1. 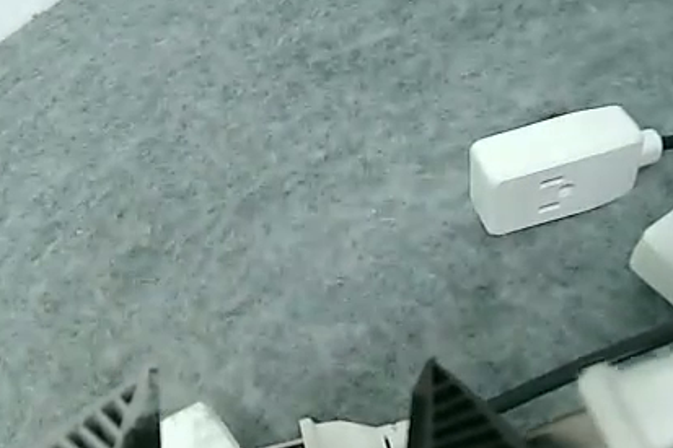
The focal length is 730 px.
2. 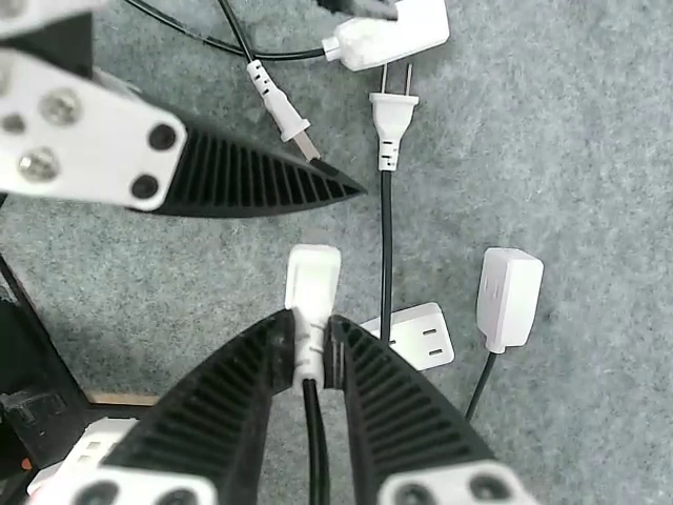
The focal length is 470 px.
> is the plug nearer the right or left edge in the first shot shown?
right
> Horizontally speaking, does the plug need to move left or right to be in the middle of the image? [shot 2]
left
